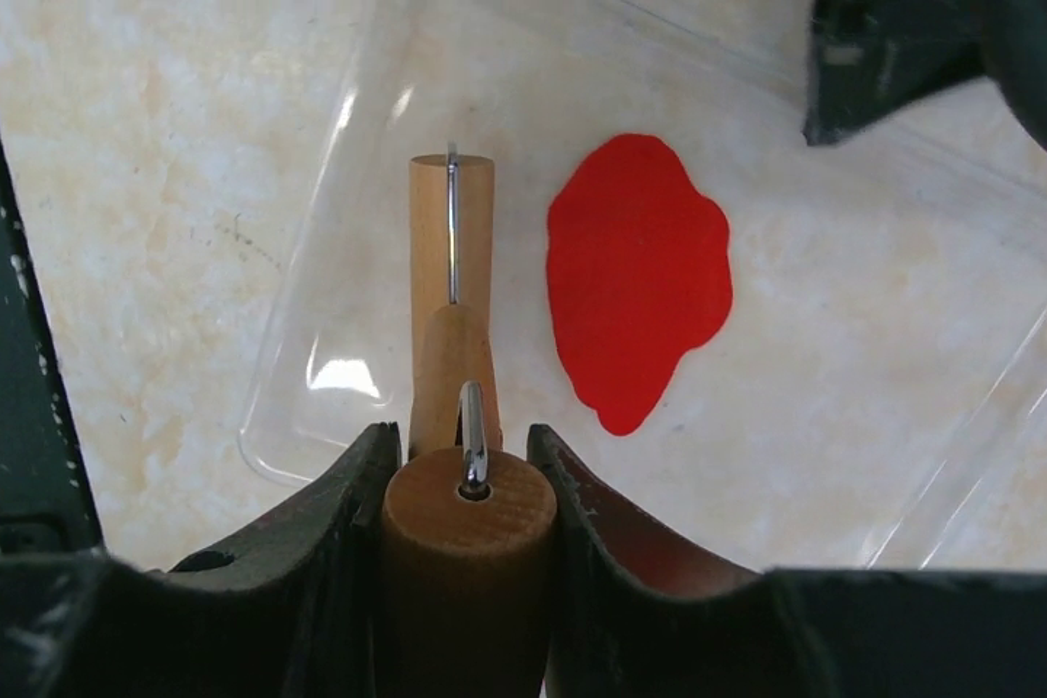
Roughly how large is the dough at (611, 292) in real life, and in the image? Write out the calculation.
Actual size ≈ 10.0 cm
Edges: (559, 356), (697, 189)
Size in pixels = √((697 − 559)² + (356 − 189)²) = 217 px
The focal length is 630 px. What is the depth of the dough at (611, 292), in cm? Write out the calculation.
Distance = focal length × actual size ÷ size in pixels = 630 × 10.0 ÷ 217 = 29.0 cm
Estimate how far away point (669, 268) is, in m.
0.296
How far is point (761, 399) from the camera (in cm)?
32.5
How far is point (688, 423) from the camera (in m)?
0.327
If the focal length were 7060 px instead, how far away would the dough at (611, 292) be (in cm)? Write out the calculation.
Distance = focal length × actual size ÷ size in pixels = 7060 × 10.0 ÷ 217 = 325.3 cm
